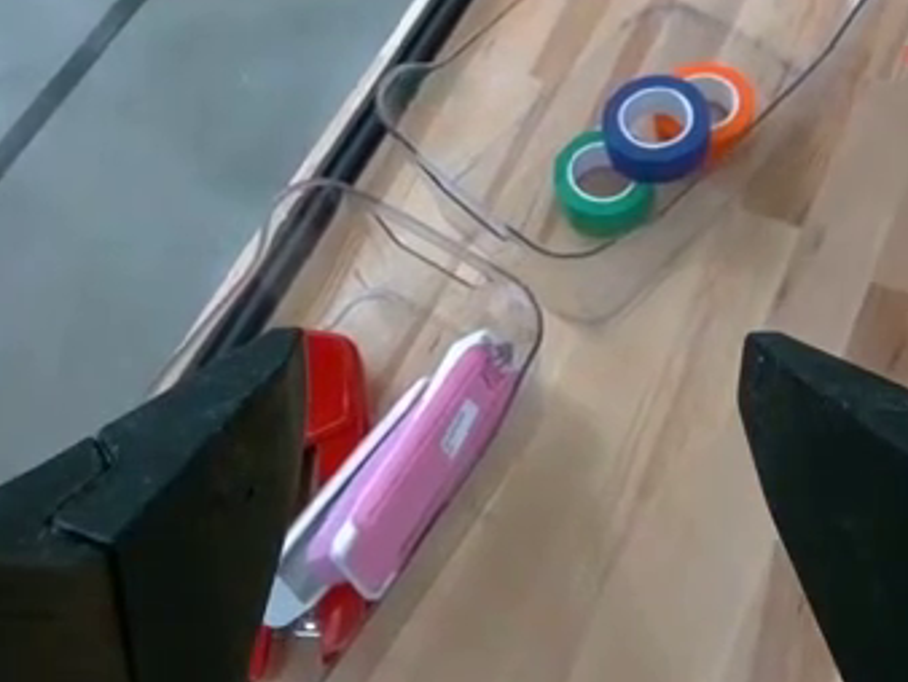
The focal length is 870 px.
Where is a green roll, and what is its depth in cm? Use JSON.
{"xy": [608, 213], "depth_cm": 50.9}
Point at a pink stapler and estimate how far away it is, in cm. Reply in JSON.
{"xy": [364, 524], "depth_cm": 36.2}
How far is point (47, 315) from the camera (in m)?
1.674
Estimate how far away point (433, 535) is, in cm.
46.4
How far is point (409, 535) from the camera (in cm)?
37.8
